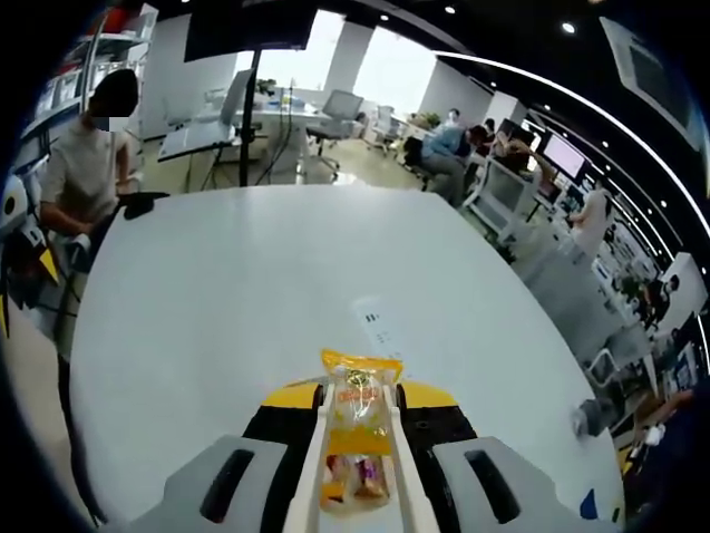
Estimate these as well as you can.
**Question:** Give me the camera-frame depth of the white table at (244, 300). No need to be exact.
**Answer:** 36 cm

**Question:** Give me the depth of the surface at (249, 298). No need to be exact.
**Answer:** 37 cm

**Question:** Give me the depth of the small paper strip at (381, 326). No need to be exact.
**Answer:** 40 cm

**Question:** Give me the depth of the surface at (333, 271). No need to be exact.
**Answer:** 46 cm

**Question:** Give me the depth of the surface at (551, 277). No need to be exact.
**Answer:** 66 cm

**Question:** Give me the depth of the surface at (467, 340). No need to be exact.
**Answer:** 42 cm

